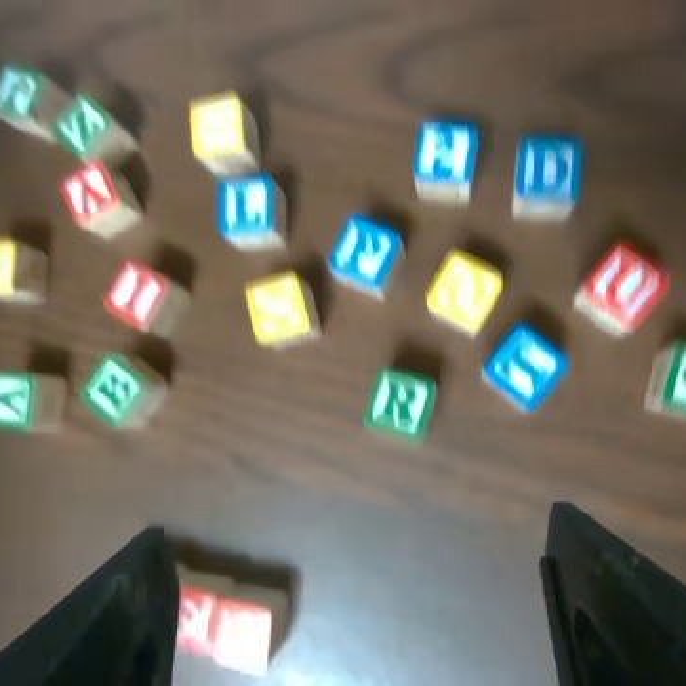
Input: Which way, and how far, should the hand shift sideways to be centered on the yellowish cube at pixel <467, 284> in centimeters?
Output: right: 6.2
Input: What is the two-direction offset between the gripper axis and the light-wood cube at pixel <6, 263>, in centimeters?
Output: left: 19.9, down: 3.9
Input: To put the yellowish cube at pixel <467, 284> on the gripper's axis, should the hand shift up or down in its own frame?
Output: down
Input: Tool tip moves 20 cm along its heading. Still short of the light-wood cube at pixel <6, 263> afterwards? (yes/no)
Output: yes
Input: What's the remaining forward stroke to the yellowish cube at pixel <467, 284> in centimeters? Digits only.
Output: 22.3
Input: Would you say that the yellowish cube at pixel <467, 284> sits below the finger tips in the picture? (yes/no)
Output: no
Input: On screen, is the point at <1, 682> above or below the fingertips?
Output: below
